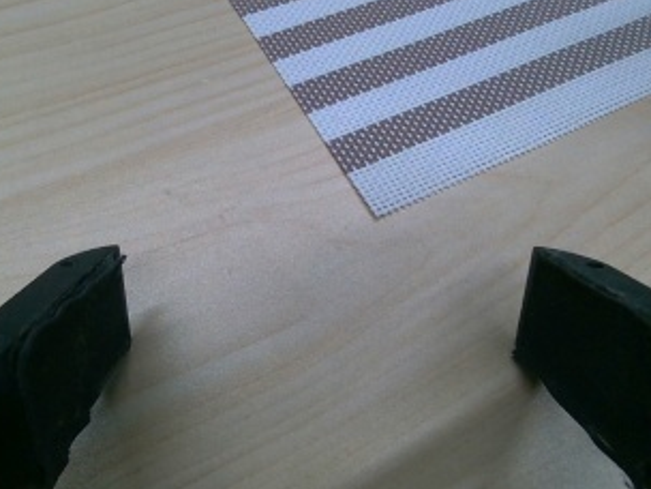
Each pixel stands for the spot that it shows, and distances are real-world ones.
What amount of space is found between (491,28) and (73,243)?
0.138 meters

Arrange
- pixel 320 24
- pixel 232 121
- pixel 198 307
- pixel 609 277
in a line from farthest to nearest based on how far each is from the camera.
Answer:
1. pixel 320 24
2. pixel 232 121
3. pixel 198 307
4. pixel 609 277

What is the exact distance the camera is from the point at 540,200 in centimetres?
12.1

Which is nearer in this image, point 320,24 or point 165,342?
point 165,342

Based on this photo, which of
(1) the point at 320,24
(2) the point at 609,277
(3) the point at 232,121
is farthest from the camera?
(1) the point at 320,24

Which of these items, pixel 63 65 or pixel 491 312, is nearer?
pixel 491 312

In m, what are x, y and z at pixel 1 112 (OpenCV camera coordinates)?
(-0.091, -0.037, 0.123)

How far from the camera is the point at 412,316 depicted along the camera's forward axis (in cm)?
10.4

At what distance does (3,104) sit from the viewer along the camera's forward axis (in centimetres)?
12.4

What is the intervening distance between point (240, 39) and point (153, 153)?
4.9 cm

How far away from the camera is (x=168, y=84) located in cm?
13.2

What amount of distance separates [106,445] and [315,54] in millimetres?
117

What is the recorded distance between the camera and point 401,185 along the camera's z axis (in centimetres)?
12.0

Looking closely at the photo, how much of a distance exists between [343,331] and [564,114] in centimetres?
8.9

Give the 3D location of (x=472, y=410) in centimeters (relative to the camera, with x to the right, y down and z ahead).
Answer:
(2.9, 3.3, 9.5)

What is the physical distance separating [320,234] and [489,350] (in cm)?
4.5

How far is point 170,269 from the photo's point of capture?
0.342ft

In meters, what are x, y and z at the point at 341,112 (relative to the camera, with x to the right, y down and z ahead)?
(0.004, -0.036, 0.130)

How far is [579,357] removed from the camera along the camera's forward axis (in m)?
0.079

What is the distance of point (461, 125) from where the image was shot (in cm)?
13.1

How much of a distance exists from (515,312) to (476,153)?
1.71 inches

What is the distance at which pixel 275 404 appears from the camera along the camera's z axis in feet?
0.304

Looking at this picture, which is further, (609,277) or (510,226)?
(510,226)
